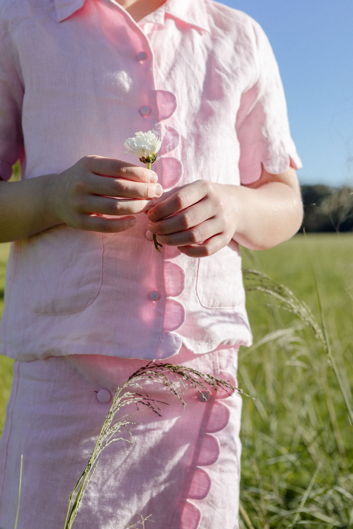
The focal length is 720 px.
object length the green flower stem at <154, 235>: 9.9 cm
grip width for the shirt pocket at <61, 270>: 11.0 cm
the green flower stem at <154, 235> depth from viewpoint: 81.1 cm
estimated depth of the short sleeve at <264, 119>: 95.9 cm
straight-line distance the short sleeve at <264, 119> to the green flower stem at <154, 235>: 26.0 cm
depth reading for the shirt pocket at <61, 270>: 83.2 cm
